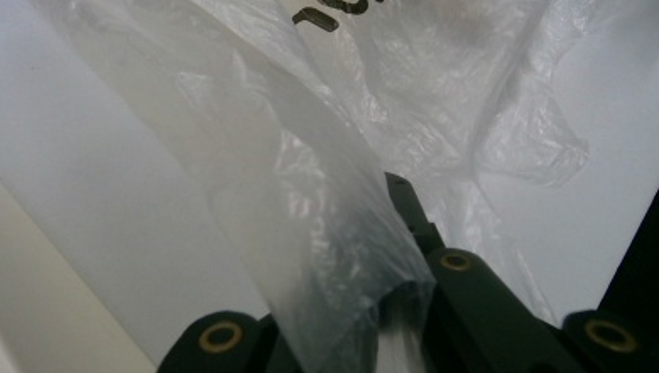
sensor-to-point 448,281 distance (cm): 6.7
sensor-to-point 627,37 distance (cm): 22.2
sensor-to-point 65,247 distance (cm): 15.7
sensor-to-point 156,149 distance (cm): 17.8
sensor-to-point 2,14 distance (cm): 20.6
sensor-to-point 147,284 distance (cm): 15.3
